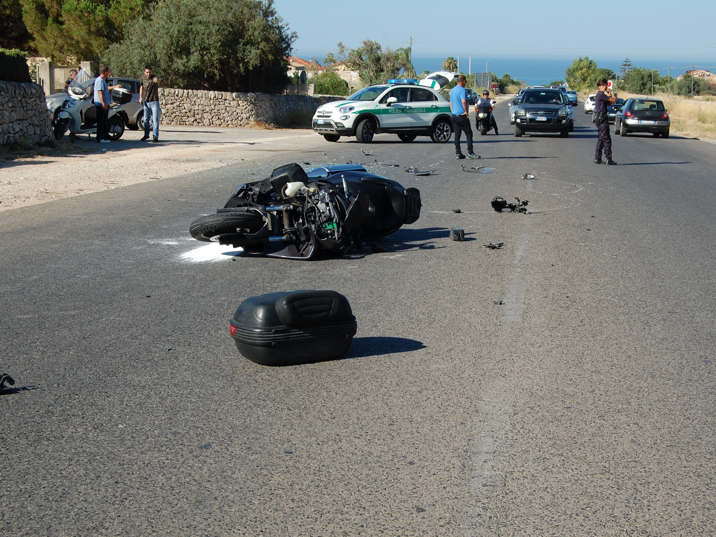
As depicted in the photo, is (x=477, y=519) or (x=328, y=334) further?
(x=328, y=334)

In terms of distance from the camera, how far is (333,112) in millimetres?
23582

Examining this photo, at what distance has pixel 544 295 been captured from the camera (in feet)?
20.4

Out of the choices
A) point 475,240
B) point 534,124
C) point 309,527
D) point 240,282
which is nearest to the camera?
point 309,527

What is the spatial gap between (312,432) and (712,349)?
2830 mm

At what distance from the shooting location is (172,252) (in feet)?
25.7

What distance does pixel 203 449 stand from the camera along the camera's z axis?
3527 millimetres

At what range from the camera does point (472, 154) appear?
17902 millimetres

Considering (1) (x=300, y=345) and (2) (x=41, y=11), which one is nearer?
(1) (x=300, y=345)

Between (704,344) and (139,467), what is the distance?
371 cm

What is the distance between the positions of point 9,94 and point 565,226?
13528 mm

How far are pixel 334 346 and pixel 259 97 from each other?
28.3 m

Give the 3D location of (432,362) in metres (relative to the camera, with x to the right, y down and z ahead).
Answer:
(0.47, 0.59, 4.67)

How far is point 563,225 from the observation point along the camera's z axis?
9489 mm

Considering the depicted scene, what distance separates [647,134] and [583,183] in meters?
19.3

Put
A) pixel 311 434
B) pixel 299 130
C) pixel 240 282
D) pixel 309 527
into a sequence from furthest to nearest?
pixel 299 130
pixel 240 282
pixel 311 434
pixel 309 527

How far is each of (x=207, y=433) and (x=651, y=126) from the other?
28.1m

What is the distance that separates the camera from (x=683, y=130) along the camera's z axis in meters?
34.6

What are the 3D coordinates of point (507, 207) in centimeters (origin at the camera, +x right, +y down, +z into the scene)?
(210, -86, 1051)

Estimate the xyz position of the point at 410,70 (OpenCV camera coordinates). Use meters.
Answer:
(5.06, -19.23, 72.73)

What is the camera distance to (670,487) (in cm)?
319

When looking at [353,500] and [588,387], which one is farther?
[588,387]

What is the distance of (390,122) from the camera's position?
2406 cm
